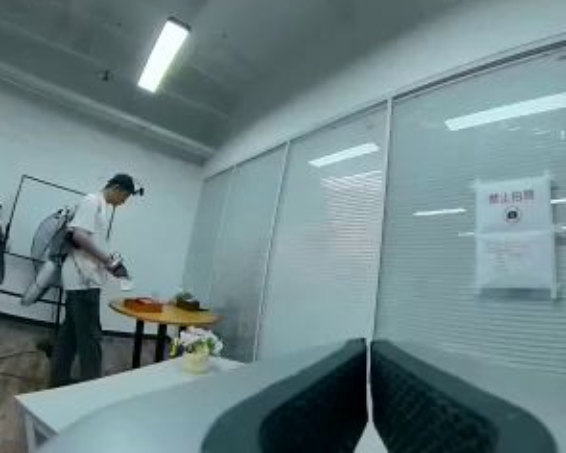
(1) In this image, is the point at (530, 177) over 0.5m away from the camera?
a. No
b. Yes
Solution: b.
(2) How far is the point at (185, 321) located from the point at (419, 267)?
a. 1.29m
b. 2.13m
Solution: b.
(3) How much distance separates the camera from the point at (185, 321)?
a. 1.57m
b. 2.64m
c. 0.93m
Solution: b.
(4) Distance from camera to the point at (152, 346): does it exceed 9m?
a. Yes
b. No
Solution: b.
